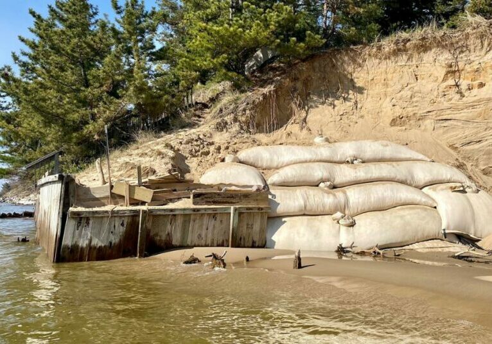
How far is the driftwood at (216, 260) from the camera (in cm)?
628.5
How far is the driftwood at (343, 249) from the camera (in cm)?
752.1
